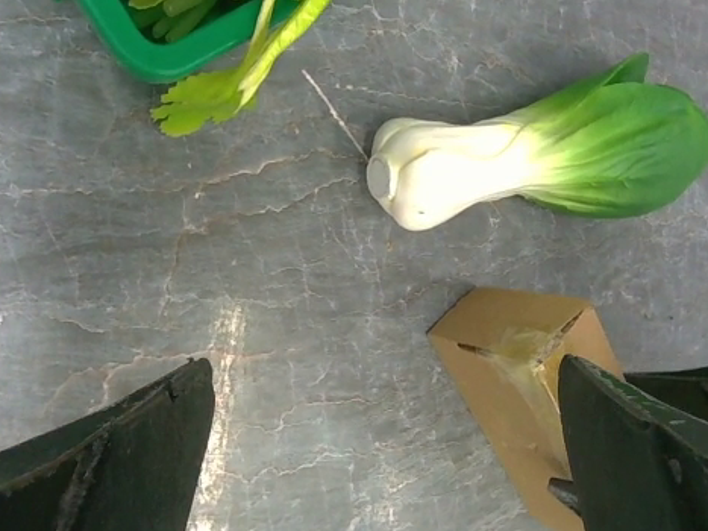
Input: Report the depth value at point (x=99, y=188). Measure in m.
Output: 0.274m
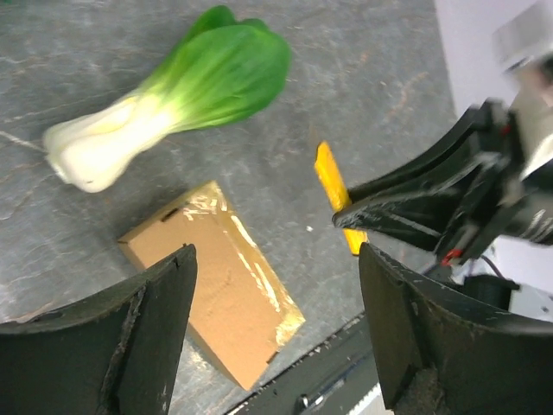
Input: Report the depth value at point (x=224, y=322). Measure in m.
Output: 0.309m
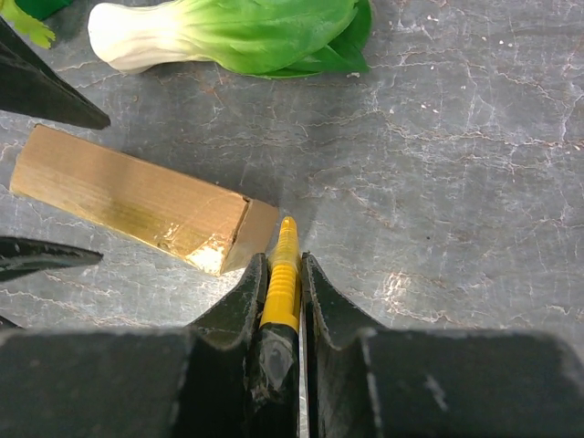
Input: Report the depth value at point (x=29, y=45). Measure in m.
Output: 0.376m
